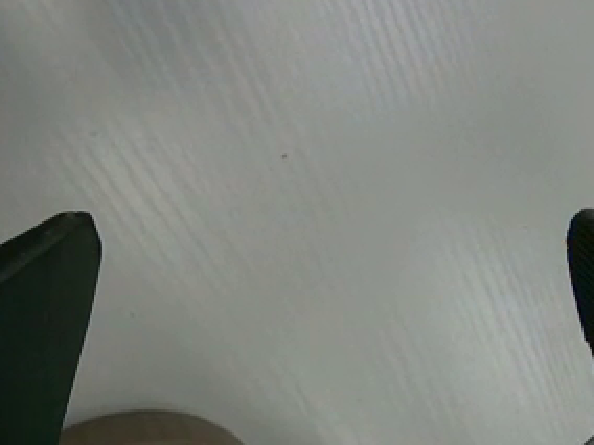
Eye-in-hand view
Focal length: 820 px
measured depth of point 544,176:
313 millimeters
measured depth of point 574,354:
352 millimeters
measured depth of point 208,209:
259 millimeters
